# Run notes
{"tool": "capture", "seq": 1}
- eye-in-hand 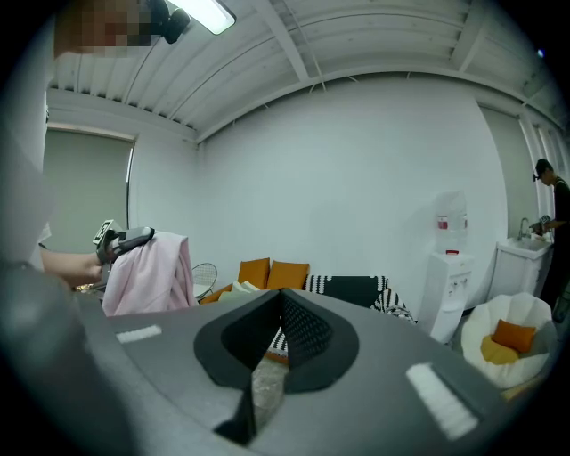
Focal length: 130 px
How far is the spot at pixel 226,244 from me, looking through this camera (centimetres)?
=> 195 cm.
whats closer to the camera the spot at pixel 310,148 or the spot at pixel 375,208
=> The spot at pixel 375,208.
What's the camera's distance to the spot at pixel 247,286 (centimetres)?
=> 139 cm.
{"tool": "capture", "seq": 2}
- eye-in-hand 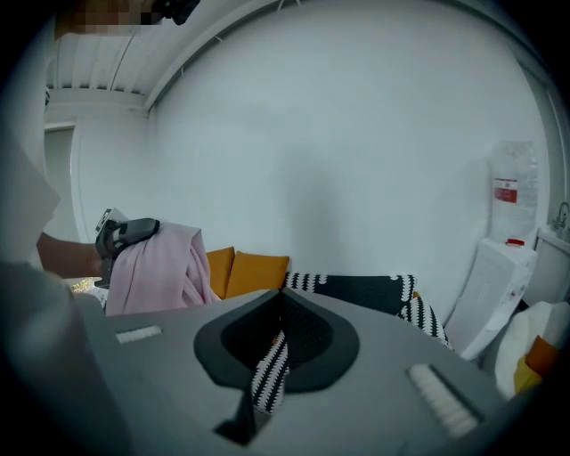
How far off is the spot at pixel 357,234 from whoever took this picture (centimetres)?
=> 68 cm.
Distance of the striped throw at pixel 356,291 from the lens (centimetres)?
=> 69 cm.
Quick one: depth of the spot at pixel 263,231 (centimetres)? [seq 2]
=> 91 cm.
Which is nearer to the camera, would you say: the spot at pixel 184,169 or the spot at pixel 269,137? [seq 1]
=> The spot at pixel 269,137.
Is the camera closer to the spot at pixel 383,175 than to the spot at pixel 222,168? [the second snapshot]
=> Yes.
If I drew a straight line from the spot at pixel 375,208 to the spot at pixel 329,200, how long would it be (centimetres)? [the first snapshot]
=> 46 cm.
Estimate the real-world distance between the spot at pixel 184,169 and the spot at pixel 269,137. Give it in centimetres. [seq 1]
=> 159 cm.
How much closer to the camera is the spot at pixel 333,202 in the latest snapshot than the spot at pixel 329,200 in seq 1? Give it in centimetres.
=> 63 cm.
